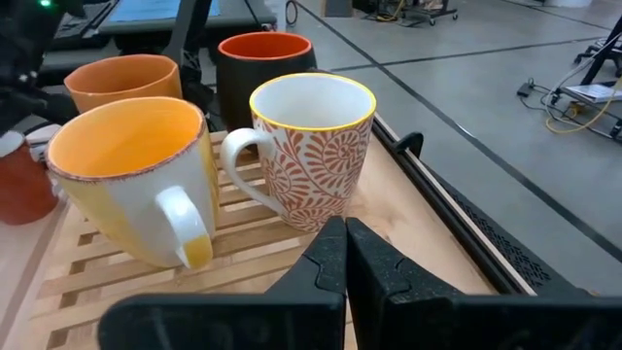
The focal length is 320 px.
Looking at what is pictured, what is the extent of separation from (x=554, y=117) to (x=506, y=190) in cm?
117.2

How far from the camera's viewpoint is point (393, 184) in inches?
22.05

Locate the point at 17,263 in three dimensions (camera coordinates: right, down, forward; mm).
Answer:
(-405, 119, 424)

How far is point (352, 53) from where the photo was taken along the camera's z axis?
11.714 feet

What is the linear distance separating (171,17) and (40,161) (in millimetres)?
551

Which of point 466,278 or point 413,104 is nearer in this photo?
point 466,278

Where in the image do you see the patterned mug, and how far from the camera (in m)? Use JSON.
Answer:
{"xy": [316, 146], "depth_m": 0.193}

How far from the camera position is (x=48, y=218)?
0.488 metres

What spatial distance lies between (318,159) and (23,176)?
49.5cm

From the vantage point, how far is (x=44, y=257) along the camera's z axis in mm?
432

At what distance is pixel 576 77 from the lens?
9.400ft

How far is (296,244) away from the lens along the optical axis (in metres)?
0.253

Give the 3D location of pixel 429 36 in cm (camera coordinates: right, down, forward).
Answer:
(148.1, -181.8, 407.0)

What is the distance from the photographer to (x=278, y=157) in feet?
0.672

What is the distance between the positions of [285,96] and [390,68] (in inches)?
129.24

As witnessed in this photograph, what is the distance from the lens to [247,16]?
107.3cm

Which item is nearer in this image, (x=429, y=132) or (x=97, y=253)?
(x=97, y=253)

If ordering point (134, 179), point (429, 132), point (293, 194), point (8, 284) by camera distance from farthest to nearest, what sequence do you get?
point (429, 132) → point (8, 284) → point (293, 194) → point (134, 179)
